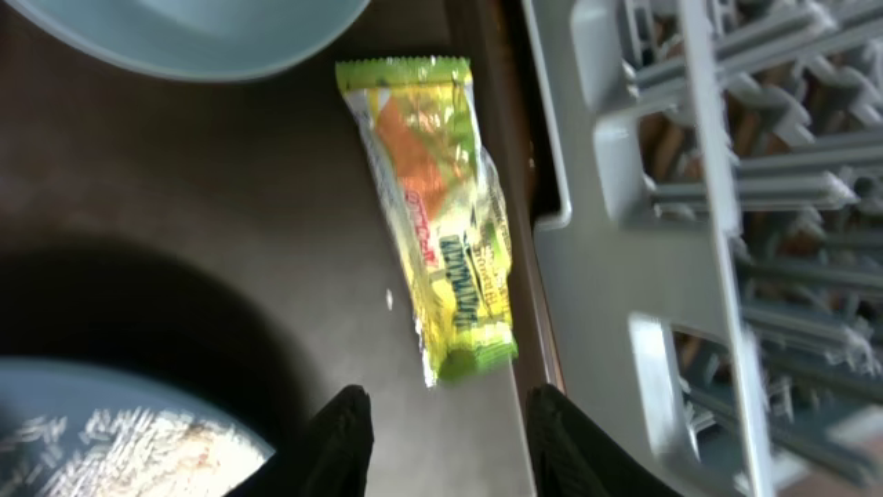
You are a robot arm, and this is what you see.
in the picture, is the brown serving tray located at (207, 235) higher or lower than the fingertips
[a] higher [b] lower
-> a
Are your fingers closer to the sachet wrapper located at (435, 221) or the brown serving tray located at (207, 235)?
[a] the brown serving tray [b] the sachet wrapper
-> b
